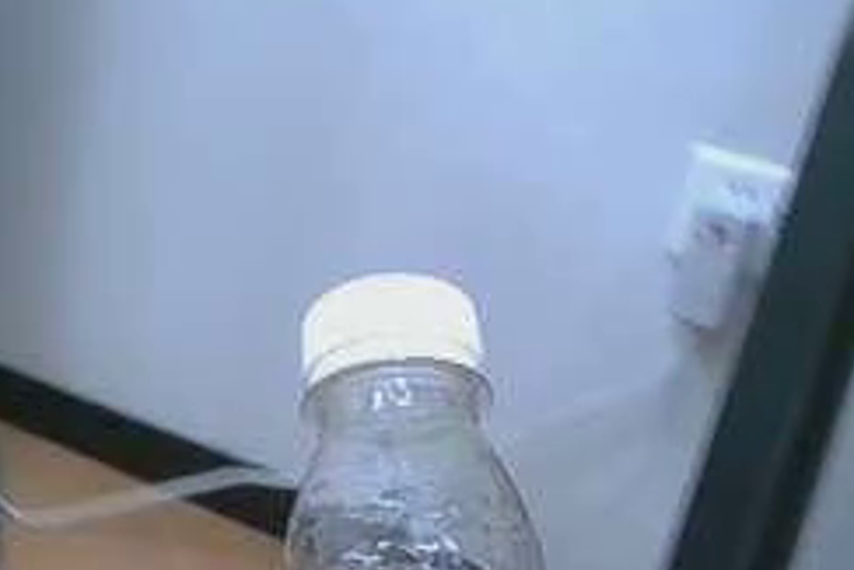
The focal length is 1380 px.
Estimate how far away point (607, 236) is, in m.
1.057
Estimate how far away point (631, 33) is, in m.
1.012
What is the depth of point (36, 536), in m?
1.189
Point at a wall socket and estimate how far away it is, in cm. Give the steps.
Pixel: (733, 204)
Edge pixels: (698, 328), (745, 156)
Apparent size = sqrt((745 - 698)^2 + (328 - 156)^2) = 178 px
Physical size ≈ 12.9 cm
Distance from the camera = focal length * physical size / apparent size = 1380 * 12.9 / 178 = 100.0 cm
